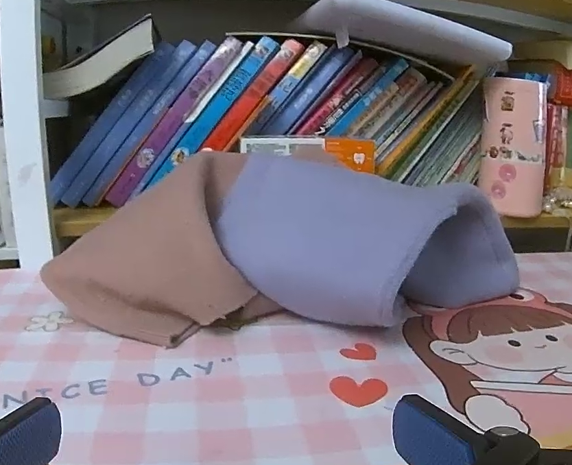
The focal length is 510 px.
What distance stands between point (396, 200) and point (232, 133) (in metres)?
0.28

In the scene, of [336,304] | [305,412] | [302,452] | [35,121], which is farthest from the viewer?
[35,121]

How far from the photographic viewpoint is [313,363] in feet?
1.02

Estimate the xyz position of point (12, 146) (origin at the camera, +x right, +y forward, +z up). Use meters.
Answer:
(-0.264, 0.445, 0.089)

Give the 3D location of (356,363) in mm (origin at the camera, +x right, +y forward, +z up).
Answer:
(45, 311, -81)

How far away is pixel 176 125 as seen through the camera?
55.4cm

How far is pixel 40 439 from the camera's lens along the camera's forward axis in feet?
0.36

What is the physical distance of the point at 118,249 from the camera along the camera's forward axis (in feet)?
1.16

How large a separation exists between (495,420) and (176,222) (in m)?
0.25

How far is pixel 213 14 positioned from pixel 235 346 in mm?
449

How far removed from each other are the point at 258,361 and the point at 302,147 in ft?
0.90

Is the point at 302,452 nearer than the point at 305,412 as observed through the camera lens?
Yes

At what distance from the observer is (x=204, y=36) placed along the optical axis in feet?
2.01

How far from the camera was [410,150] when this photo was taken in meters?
0.60

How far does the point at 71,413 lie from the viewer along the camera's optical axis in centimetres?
24.4

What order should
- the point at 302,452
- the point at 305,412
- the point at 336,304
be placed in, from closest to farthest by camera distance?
the point at 302,452
the point at 305,412
the point at 336,304

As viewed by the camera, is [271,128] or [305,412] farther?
[271,128]

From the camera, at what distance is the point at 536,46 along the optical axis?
66.8 cm

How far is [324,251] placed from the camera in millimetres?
327

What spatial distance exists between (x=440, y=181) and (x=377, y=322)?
358mm

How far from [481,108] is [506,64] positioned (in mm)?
145

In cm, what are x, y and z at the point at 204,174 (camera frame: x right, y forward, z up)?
(-6.4, 40.4, 4.7)

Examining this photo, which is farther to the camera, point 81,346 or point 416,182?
point 416,182
